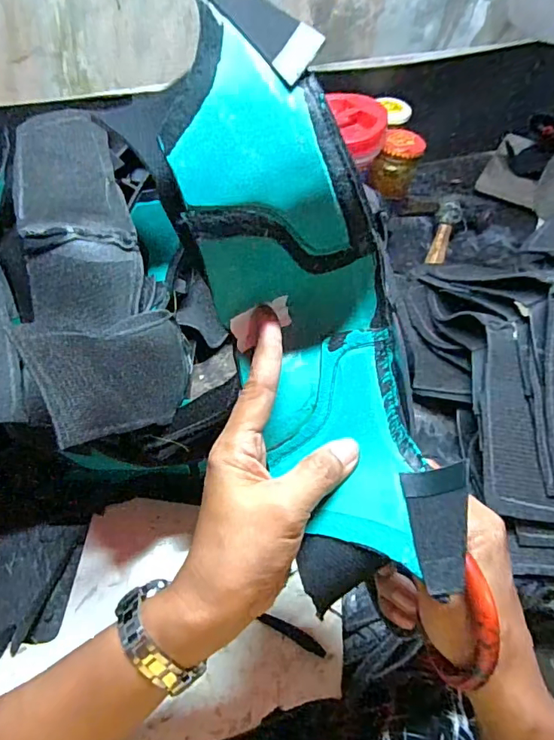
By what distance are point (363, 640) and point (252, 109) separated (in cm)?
38.6

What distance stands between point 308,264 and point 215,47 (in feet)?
0.34

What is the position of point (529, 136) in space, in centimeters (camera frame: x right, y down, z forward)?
(38.5, -36.3, 89.5)

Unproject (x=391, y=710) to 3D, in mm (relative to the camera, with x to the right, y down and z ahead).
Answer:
(115, 358, 496)

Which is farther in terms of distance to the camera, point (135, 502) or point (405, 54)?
point (405, 54)

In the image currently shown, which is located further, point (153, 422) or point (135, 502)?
point (135, 502)

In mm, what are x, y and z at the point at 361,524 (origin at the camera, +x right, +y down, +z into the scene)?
(39, 78, 242)

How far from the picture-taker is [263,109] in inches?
8.68

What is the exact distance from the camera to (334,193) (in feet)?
0.80

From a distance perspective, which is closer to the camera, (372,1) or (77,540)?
(77,540)

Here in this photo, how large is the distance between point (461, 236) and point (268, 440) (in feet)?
1.96

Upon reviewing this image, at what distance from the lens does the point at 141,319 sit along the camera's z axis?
0.37m

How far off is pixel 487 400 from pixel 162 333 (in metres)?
0.31

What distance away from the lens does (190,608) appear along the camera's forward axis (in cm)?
21.9

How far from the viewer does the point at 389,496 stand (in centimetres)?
25.1

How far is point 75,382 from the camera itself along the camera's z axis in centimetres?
28.1

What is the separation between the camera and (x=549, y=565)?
1.505ft

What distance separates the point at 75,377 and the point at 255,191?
0.503ft

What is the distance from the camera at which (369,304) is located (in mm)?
284

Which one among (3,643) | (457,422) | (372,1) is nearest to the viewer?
(3,643)

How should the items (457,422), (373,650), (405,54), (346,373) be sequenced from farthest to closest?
(405,54) → (457,422) → (373,650) → (346,373)

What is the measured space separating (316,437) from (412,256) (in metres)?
0.51

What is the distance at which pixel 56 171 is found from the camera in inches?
17.18
